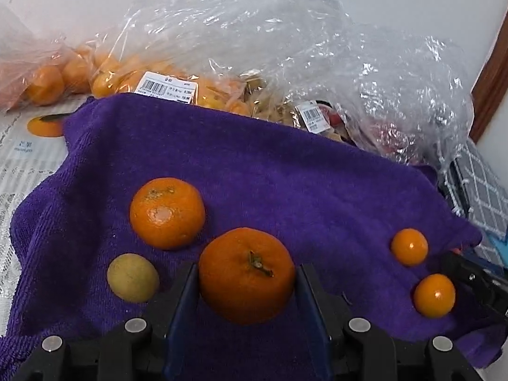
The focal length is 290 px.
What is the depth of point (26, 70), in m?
0.183
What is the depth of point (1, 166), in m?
0.156
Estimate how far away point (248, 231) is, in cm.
11.9
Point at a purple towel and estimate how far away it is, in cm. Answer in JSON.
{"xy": [275, 172], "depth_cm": 24.8}
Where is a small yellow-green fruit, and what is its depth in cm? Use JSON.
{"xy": [132, 277], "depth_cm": 12.0}
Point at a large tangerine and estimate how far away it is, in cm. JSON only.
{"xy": [247, 275], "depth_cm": 10.3}
